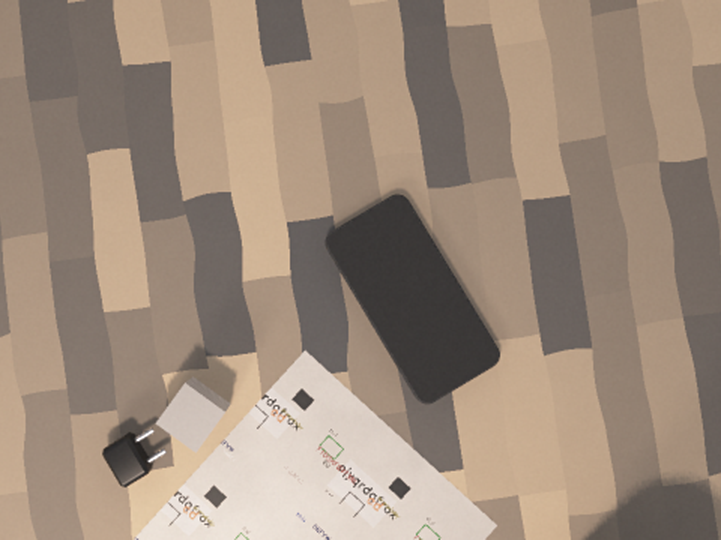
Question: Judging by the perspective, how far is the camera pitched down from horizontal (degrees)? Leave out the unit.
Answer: 85

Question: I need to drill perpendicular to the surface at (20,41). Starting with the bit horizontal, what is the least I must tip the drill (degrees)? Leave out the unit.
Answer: 90

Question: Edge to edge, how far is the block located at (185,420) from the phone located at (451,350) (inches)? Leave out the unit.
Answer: 5.2

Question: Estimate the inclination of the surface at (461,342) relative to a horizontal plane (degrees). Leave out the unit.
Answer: 0

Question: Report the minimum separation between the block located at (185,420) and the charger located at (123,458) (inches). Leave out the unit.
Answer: 0.5

